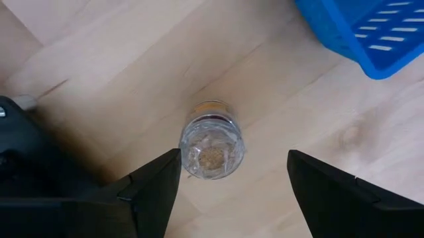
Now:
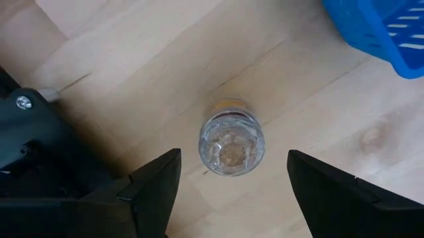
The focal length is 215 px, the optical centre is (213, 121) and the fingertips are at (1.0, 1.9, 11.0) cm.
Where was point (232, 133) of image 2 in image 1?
[211, 137]
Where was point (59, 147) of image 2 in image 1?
[37, 155]
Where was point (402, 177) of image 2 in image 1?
[382, 173]
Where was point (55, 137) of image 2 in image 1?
[32, 145]
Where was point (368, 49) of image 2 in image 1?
[341, 51]
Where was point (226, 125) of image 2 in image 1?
[205, 129]
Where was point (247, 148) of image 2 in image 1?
[226, 152]
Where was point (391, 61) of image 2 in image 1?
[360, 62]
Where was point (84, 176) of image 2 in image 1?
[65, 185]
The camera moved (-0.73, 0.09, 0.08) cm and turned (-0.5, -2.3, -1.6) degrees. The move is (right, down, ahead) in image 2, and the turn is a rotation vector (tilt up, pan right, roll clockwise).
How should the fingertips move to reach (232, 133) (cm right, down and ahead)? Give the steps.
Same point in image 1: (211, 137)
Lens distortion: small
With the camera's turn undone = (211, 137) rotated by (0.5, 2.3, 1.6) degrees = (219, 135)
Disparity in x = 219 - 232 = -13 px
Pixels from centre = 219 - 213 = 6 px
Depth = (focal length * move right - pixels from centre * move ahead) / disparity = (215 * (-0.73) - 6 * 0.08) / (-13) = (-156.95 - 0.48) / (-13) = -157.43 / (-13) = 12.1 cm
Right of the camera = (x - centre x) * depth / focal length = (232 - 213) * 12.1 / 215 = 1.1 cm
Down from the camera = (y - centre y) * depth / focal length = (133 - 121) * 12.1 / 215 = 0.7 cm
Offset = (right, down, depth) - fingertips = (1.1, 0.7, 12.1) - (1.0, 1.9, 11.0) = (0.1, -1.2, 1.1) cm
If I closed now, would that point be between the fingertips? maybe
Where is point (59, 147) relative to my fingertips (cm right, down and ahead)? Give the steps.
Same point in image 1: (37, 155)
Lens distortion: small
With the camera's turn undone = (37, 155) rotated by (0.5, 2.3, 1.6) degrees = (50, 147)
Disparity in x = 50 - 59 = -9 px, too small to triangulate
Depth by eye: about 16.2 cm
Right of the camera: about -11.8 cm
Down from the camera: about 2.0 cm
Offset = (right, down, depth) - fingertips = (-11.8, 2.0, 16.2) - (1.0, 1.9, 11.0) = (-12.8, 0.1, 5.2) cm
If I closed now, would that point be between the fingertips? no
